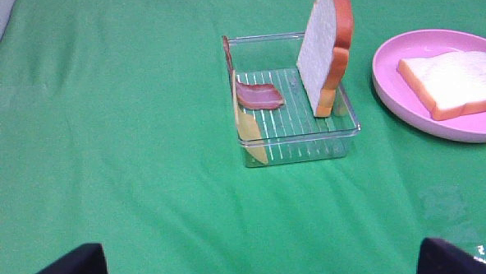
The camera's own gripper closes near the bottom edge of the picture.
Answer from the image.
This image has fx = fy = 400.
**Question:** If I'm the end effector, what's the offset to the crust at pixel (341,2) from my fingertips?
(1) 9 cm to the left; 8 cm down; 36 cm forward
(2) 9 cm to the right; 8 cm down; 36 cm forward
(3) 9 cm to the left; 8 cm up; 36 cm forward
(4) 9 cm to the right; 8 cm up; 36 cm forward
**Answer:** 4

